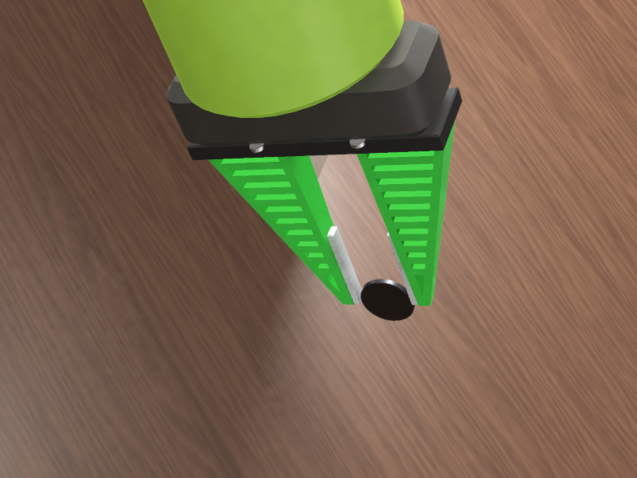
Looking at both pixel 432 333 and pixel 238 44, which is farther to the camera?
pixel 432 333

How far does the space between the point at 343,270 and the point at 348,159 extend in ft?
3.550

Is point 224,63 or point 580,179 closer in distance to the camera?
point 224,63

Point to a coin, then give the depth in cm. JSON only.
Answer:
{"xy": [387, 299], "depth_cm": 43.5}

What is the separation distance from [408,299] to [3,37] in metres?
1.155

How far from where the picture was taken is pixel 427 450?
1356 millimetres

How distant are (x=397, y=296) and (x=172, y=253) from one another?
3.233ft

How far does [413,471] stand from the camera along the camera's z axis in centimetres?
134.2

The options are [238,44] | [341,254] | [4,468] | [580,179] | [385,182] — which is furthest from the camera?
[580,179]

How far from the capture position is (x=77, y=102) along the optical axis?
1462 mm

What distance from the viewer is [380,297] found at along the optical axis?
17.14 inches

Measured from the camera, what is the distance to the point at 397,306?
436mm

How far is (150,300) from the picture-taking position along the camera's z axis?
4.486ft

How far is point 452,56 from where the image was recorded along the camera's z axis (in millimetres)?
1612

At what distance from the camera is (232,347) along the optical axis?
1.362 m

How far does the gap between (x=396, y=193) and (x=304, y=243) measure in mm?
46

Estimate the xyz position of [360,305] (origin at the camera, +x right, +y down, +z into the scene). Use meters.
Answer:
(0.048, 0.076, 1.419)

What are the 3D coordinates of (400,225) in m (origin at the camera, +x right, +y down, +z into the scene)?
(0.027, -0.004, 0.401)
